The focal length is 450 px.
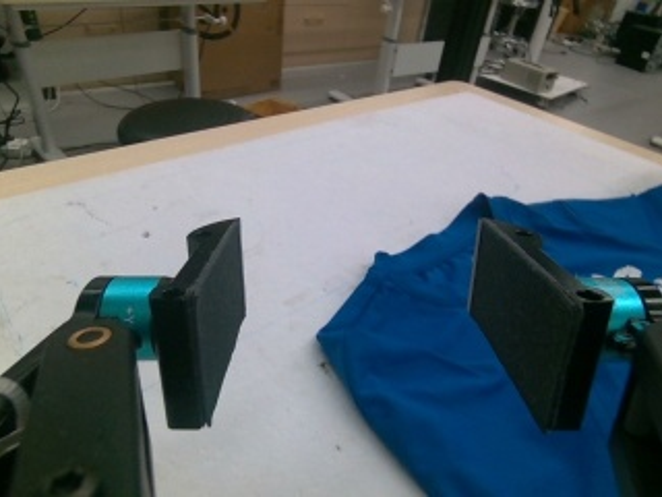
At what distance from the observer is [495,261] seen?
0.099 m

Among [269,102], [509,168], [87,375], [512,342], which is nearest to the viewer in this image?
[87,375]

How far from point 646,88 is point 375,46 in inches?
78.13

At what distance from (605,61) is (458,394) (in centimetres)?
455.8

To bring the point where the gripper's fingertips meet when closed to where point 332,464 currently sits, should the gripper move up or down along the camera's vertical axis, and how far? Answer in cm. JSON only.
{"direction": "down", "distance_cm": 8.5}

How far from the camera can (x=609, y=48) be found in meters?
3.748

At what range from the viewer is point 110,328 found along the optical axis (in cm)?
6.8

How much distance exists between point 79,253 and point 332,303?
16.1 cm

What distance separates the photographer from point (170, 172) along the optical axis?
367 mm

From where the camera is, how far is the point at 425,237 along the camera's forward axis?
0.337m

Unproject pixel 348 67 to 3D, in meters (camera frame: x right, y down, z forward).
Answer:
(0.114, -1.194, 2.948)

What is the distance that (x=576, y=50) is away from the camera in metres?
3.931

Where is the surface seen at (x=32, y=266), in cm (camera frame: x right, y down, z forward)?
(-17.9, 1.1, 26.2)

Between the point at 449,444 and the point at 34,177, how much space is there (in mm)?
356

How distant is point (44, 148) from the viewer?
1.532 m

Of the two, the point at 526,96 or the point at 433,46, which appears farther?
the point at 526,96

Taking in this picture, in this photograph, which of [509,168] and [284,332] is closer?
[284,332]

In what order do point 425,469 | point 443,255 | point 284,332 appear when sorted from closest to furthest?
point 425,469 → point 284,332 → point 443,255

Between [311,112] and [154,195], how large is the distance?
0.240 meters

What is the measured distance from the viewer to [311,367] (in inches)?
9.01

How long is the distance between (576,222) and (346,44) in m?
2.840

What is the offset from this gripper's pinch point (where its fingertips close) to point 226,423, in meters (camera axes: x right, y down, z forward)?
(-0.054, 0.072, 0.085)

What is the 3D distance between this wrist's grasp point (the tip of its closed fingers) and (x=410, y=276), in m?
0.178

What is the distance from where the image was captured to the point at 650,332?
7.1cm

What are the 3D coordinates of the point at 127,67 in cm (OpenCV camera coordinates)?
(-76.4, -67.9, 164.3)

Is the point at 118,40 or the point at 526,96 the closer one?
the point at 118,40

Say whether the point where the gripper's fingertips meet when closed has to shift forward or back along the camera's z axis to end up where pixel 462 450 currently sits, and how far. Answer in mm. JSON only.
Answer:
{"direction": "forward", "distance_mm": 83}
